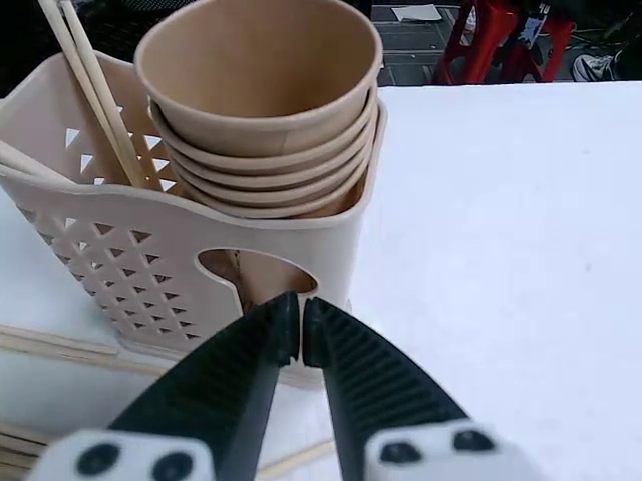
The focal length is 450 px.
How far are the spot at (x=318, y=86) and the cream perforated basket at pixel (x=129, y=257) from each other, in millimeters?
104
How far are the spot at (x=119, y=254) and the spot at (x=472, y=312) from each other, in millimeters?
218
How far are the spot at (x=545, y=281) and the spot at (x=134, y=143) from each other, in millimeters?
273
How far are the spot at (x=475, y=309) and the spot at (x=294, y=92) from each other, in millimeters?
199
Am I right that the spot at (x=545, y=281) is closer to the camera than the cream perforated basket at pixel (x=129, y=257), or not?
No.
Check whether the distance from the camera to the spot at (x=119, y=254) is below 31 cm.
Yes.
